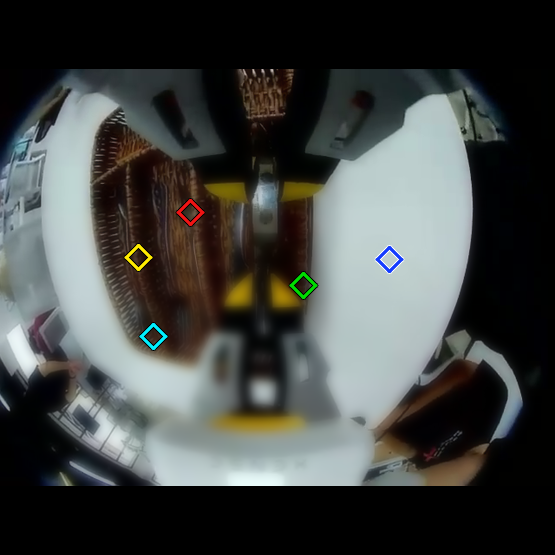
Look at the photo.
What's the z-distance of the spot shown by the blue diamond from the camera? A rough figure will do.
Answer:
0.17 m
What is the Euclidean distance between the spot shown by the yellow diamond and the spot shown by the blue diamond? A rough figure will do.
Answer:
0.27 m
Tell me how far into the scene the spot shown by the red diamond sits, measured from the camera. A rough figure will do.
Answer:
0.17 m
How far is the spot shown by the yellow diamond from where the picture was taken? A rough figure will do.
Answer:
0.16 m
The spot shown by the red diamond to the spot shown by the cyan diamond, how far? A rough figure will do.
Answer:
0.20 m
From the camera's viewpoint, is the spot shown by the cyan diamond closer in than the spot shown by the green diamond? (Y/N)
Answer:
N
